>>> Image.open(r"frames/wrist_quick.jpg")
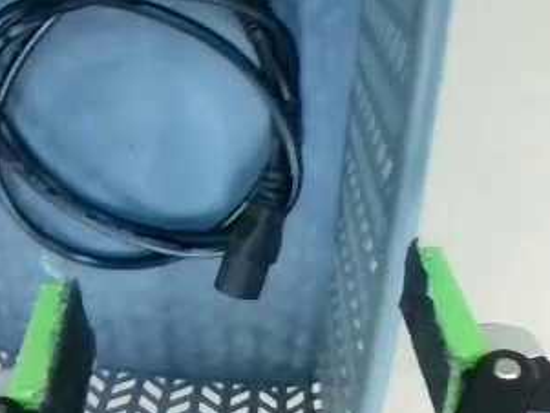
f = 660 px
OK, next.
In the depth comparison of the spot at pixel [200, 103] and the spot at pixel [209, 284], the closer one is the spot at pixel [200, 103].
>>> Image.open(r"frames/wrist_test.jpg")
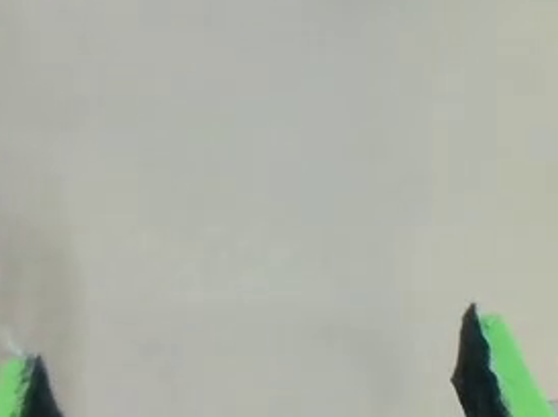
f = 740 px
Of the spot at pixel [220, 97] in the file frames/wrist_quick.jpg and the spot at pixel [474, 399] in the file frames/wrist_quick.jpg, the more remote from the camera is the spot at pixel [220, 97] in the file frames/wrist_quick.jpg.
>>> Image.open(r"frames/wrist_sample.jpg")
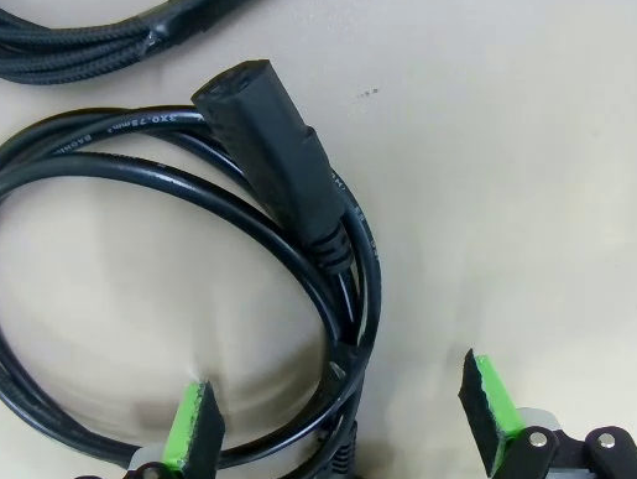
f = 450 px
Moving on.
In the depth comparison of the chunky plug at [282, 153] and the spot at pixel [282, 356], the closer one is the chunky plug at [282, 153].
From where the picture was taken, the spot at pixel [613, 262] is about 14 cm away.
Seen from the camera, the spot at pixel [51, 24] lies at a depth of 11 cm.
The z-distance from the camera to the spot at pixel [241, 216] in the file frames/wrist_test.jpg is 32 cm.
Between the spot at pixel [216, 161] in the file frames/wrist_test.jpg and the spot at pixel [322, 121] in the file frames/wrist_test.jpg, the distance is 5 cm.
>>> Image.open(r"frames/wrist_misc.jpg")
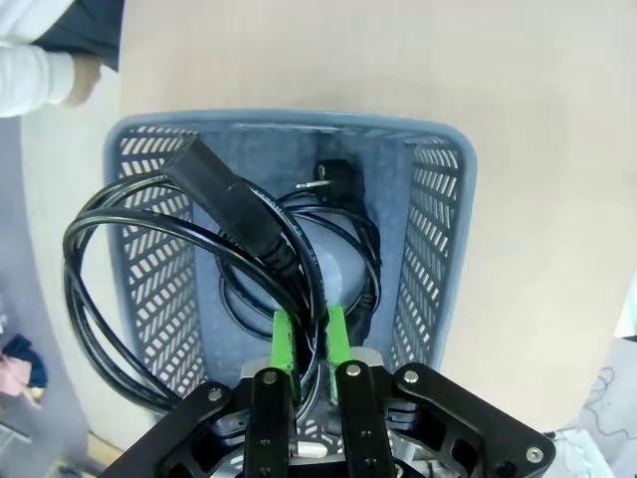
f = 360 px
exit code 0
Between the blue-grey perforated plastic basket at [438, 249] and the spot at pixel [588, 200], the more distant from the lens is the spot at pixel [588, 200].
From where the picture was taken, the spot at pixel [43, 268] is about 143 cm away.
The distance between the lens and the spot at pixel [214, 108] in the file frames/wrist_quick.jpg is 30 cm.
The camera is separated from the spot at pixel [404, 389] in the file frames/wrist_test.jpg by 33 cm.
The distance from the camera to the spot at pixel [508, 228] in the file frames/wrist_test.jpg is 32 cm.
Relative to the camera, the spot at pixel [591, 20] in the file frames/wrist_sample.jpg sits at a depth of 11 cm.
